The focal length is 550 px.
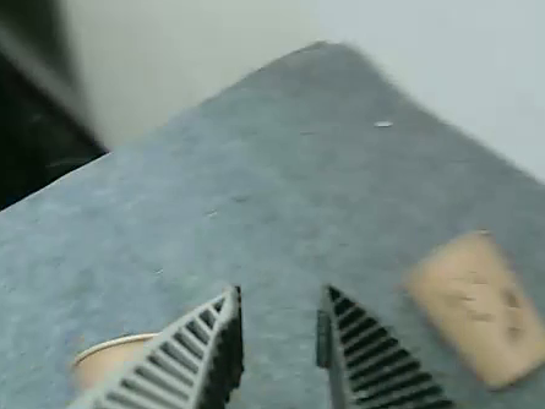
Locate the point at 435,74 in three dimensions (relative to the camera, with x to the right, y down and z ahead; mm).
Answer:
(153, -122, 514)

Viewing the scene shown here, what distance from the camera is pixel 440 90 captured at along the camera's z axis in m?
0.52

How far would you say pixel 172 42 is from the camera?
798 millimetres

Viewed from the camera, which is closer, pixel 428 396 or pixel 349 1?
pixel 428 396

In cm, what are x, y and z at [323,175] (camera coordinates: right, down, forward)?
(4.2, -2.4, 45.0)

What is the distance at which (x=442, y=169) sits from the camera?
461 millimetres

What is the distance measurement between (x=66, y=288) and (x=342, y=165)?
0.23m

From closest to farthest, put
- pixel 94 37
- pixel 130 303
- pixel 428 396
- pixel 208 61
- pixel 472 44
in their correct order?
pixel 428 396 → pixel 130 303 → pixel 472 44 → pixel 208 61 → pixel 94 37

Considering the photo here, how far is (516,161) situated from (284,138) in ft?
0.72

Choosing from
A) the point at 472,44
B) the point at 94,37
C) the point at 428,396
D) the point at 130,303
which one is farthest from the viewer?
the point at 94,37

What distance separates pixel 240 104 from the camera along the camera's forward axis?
0.49 m

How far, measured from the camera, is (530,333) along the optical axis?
333 millimetres

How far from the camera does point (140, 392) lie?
0.303 feet

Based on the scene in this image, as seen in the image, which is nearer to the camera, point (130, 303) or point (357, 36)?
point (130, 303)

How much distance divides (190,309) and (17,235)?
139 millimetres

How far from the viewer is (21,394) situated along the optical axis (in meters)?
0.35

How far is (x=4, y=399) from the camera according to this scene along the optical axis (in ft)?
1.13

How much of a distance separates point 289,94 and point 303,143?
0.06m

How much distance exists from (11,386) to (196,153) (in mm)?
212

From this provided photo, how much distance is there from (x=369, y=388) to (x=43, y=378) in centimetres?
31.6

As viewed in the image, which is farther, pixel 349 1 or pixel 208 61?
pixel 208 61

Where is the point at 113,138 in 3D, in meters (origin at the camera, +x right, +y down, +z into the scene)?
(-0.336, -0.138, 1.188)

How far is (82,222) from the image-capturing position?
16.41 inches
